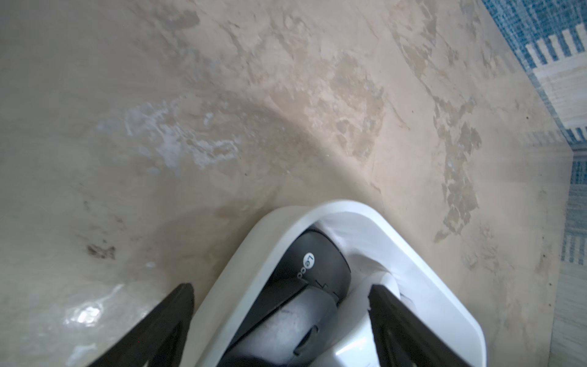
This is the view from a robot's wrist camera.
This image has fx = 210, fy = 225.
Prompt: So which is further, the surface at (x=453, y=200) or the surface at (x=189, y=35)? Answer in a sentence.
Response: Of the surface at (x=453, y=200) and the surface at (x=189, y=35), the one with the larger depth is the surface at (x=453, y=200).

Prompt: I want to know how far the surface at (x=183, y=56) is from the camera. I need it in centimetres. Answer in a sentence.
Response: The surface at (x=183, y=56) sits 12.8 cm from the camera.

Prompt: Report the depth value at the surface at (x=70, y=27). I need it in centimetres. Answer in a sentence.
Response: From the viewpoint of this photo, the surface at (x=70, y=27) is 10.5 cm away.

Prompt: I need to know which is nearer the camera, the surface at (x=288, y=257) or the surface at (x=324, y=41). Answer in a sentence.
Response: Looking at the surface at (x=288, y=257) and the surface at (x=324, y=41), what sits nearer the lens is the surface at (x=288, y=257).

Prompt: Tell me if the surface at (x=123, y=345) is nearer to the camera than 3 cm. Answer yes or no.
Response: No

Prompt: How far is it from the surface at (x=324, y=41) over to the surface at (x=70, y=27)? I need it in centimetres. Answer in a sentence.
Response: The surface at (x=324, y=41) and the surface at (x=70, y=27) are 16.3 cm apart.

Prompt: Between the surface at (x=288, y=257) and the surface at (x=453, y=200), how far is it? I need it in centimetres. Answer in a sentence.
Response: As the crow flies, the surface at (x=453, y=200) to the surface at (x=288, y=257) is 25.8 cm.

